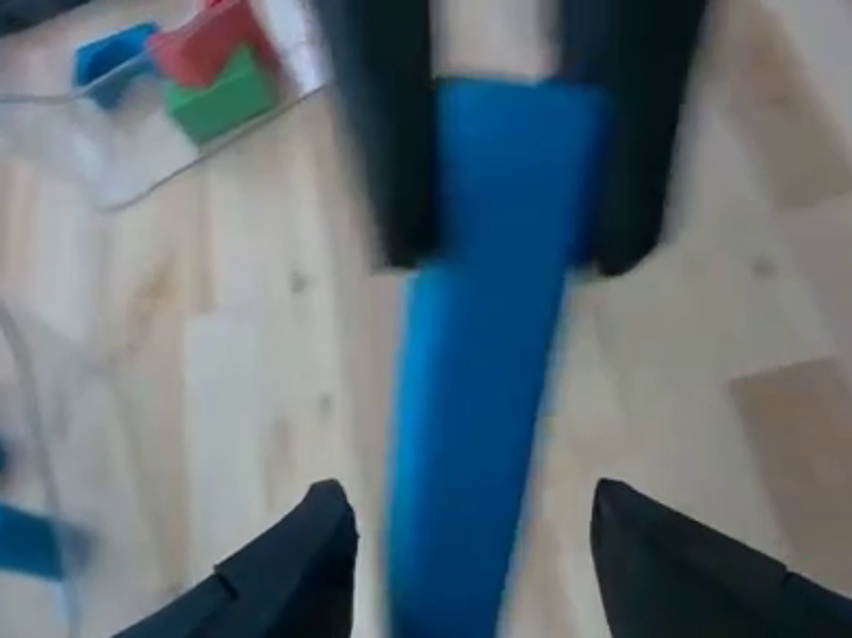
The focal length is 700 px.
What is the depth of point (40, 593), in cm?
36.2
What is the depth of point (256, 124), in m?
0.441
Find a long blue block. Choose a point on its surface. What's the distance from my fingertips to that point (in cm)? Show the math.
Where the fingertips would meet: at (473, 520), depth ≈ 11.0 cm
Long blue block: at (519, 129), depth ≈ 6.4 cm
Ahead = object depth - fingertip depth = 6.4 - 11.0 = -4.6 cm
Right of the fingertips ≈ 0.0 cm
Down from the fingertips ≈ -4.3 cm
Straight-line distance = sqrt(ahead^2 + right^2 + down^2) = sqrt((-4.6)^2 + 0.0^2 + (-4.3)^2) = 6.3 cm
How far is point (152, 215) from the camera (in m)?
0.442
